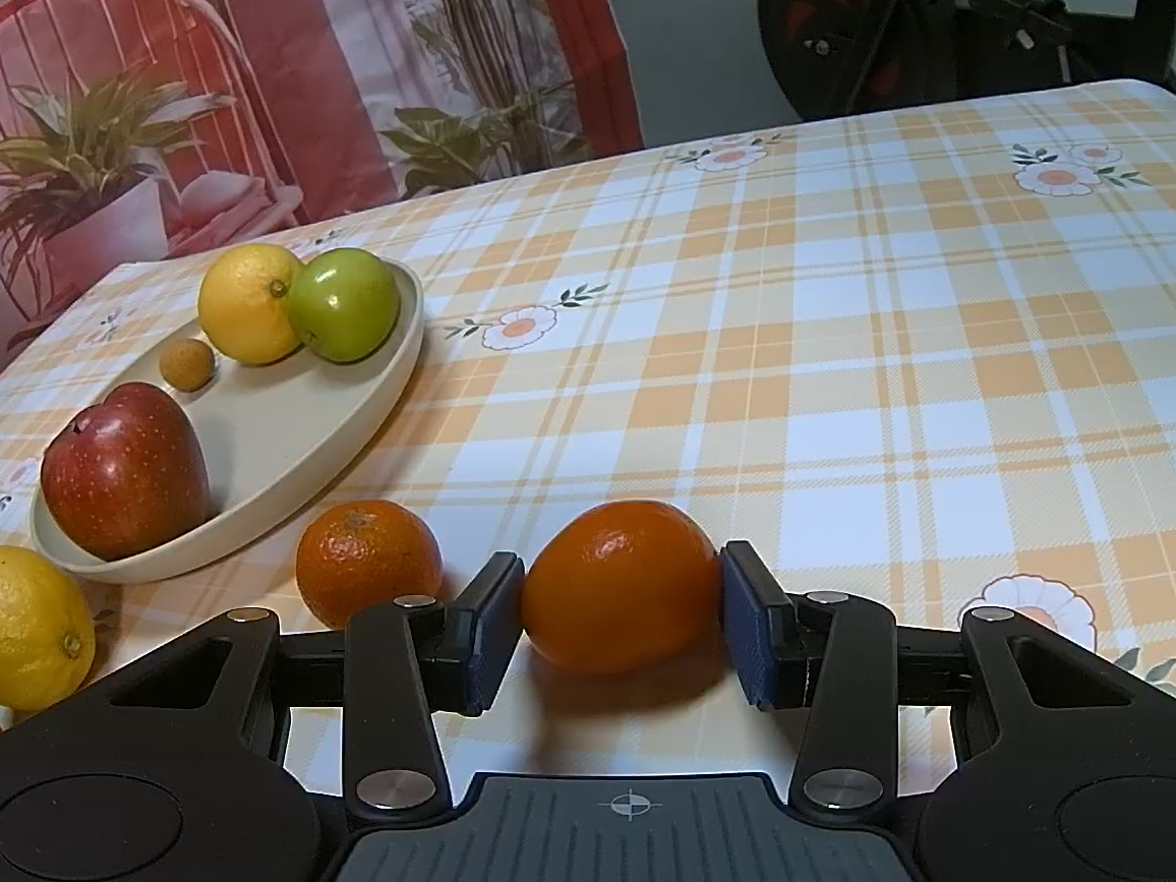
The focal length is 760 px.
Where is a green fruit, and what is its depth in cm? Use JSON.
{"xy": [342, 304], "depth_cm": 28.5}
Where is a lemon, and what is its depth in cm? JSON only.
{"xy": [246, 286], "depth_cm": 29.7}
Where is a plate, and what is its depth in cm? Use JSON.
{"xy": [280, 428], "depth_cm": 28.2}
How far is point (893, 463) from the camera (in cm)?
18.7
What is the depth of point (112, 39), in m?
0.58
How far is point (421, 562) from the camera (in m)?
0.18
